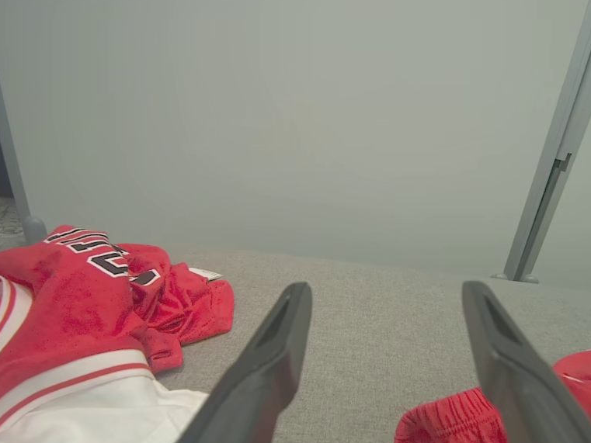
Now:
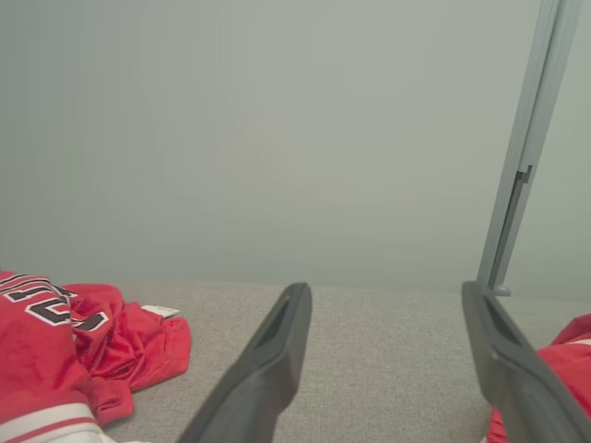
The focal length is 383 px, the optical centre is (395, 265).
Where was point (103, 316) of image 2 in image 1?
[155, 273]
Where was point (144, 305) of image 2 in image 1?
[190, 267]
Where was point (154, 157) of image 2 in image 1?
[196, 128]
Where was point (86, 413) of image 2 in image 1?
[142, 360]
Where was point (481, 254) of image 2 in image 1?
[511, 241]
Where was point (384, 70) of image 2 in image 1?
[426, 50]
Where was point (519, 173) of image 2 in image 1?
[557, 160]
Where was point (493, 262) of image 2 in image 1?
[522, 250]
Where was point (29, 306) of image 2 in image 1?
[90, 258]
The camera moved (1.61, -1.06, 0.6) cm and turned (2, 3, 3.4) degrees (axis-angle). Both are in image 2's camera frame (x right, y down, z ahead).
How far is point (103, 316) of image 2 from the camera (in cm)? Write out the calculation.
In image 1: (155, 273)
Lens distortion: too large to triangulate
Depth by eye ≈ 28.7 cm
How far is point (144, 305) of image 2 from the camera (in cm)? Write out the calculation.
In image 1: (190, 267)
Lens distortion: small
Without the rotation = (190, 267) rotated by (-2, -3, -3.4) degrees = (164, 294)
Disparity in x = 164 − 144 = 20 px
Pixels from centre = 164 − 395 = -231 px
Depth = (focal length × move right − pixels from centre × move ahead) / disparity = (383 × 1.61 − (-231) × 0.6) / 20 = (616.63 − (-138.6)) / 20 = 755.23 / 20 = 37.8 cm
